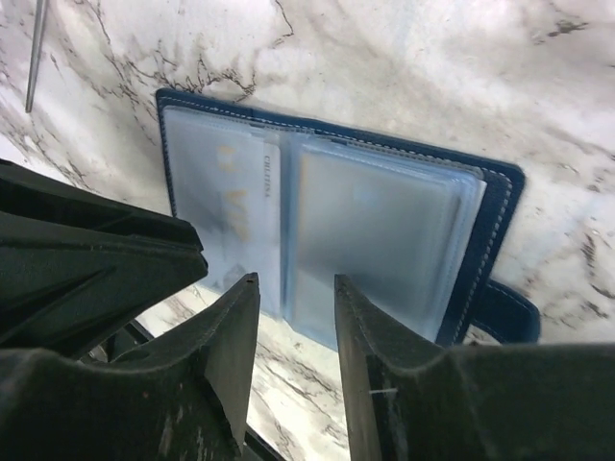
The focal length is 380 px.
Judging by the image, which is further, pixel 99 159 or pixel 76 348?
pixel 99 159

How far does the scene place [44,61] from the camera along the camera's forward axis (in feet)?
0.715

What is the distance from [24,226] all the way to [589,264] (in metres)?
0.178

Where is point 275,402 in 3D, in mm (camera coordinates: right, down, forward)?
(-23, 110, 243)

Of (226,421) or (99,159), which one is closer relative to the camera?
(226,421)

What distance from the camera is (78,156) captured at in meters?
0.241

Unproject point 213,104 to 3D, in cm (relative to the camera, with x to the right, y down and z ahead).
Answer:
(-4.1, -5.4, 15.8)

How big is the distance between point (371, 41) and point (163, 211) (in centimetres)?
15.1

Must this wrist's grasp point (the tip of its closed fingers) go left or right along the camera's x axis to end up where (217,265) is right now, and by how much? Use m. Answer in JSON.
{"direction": "left", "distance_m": 0.042}

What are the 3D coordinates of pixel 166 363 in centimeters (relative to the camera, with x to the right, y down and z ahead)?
(-2.5, 2.3, 6.6)

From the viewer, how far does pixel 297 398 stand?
0.227 metres

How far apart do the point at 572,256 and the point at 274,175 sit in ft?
0.349

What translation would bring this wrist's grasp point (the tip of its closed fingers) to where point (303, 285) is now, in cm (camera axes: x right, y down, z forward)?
(0.3, 0.4, 1.8)

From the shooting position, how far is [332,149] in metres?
0.133

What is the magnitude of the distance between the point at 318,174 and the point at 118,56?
12.6 centimetres

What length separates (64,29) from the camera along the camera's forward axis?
0.644 feet

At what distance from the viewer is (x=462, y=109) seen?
0.116 metres

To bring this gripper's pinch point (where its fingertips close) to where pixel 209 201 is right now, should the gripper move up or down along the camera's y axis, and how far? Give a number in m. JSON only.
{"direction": "up", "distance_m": 0.034}

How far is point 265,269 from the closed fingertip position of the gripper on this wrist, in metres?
0.031

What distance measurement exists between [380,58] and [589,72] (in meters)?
0.058

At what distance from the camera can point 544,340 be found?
0.435ft

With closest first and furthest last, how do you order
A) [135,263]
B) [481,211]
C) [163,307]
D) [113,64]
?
1. [481,211]
2. [135,263]
3. [113,64]
4. [163,307]

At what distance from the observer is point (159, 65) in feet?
0.566

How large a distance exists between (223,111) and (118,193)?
118 millimetres

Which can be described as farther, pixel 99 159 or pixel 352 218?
pixel 99 159

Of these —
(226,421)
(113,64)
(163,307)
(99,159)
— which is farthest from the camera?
(163,307)

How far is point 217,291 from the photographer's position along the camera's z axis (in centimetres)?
20.5
